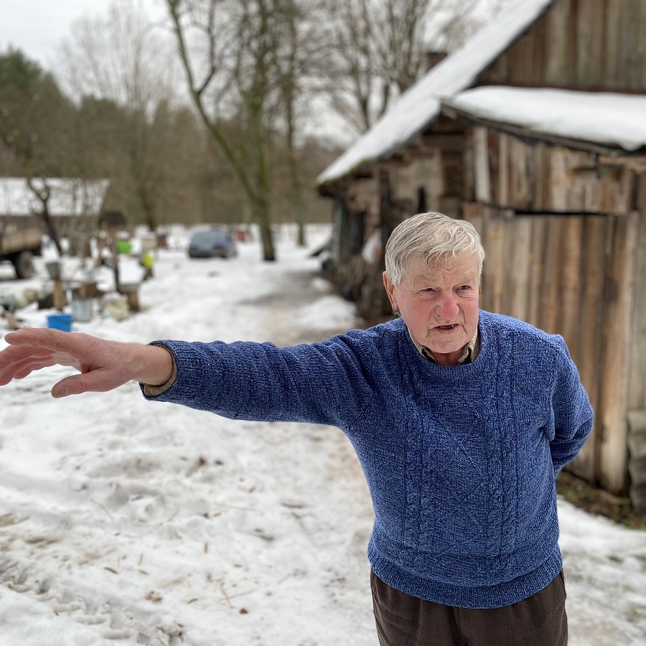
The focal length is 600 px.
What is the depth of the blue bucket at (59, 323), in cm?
694.9
